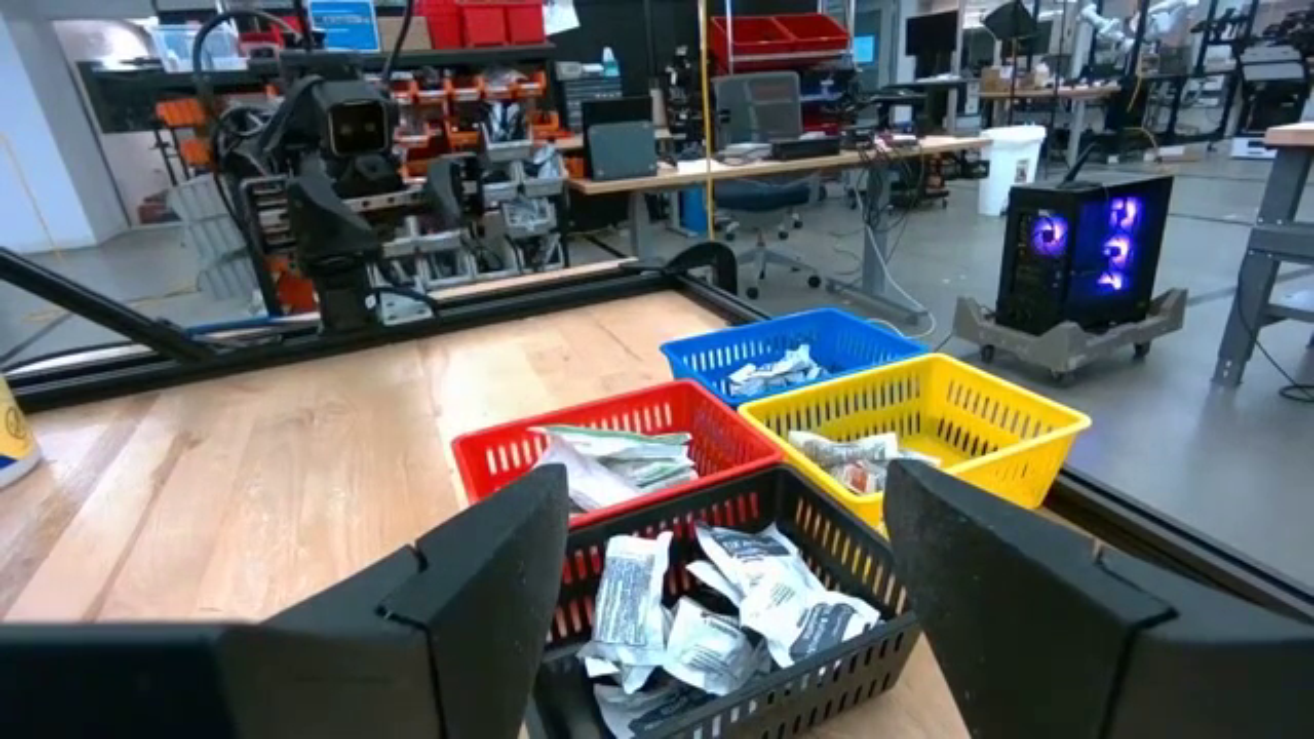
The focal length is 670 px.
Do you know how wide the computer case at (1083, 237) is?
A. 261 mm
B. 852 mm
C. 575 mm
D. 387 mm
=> C
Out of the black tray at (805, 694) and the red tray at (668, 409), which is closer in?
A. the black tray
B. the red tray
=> A
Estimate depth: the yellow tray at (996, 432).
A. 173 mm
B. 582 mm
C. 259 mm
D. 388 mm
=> D
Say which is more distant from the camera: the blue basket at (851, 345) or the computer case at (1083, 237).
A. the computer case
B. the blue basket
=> A
